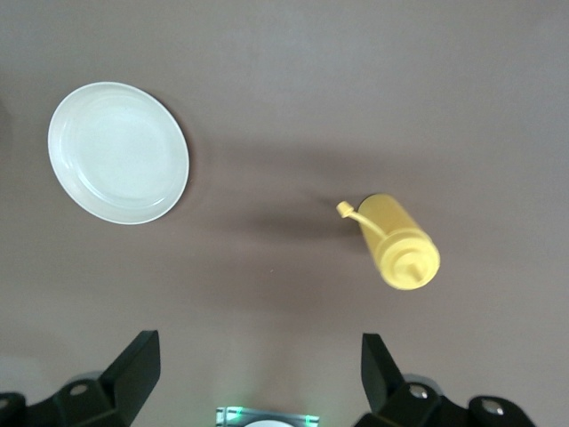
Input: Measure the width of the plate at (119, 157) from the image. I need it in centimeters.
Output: 19.9
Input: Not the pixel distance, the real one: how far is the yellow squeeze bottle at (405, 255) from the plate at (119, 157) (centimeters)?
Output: 41.2
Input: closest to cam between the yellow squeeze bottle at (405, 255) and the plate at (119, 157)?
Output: yellow squeeze bottle
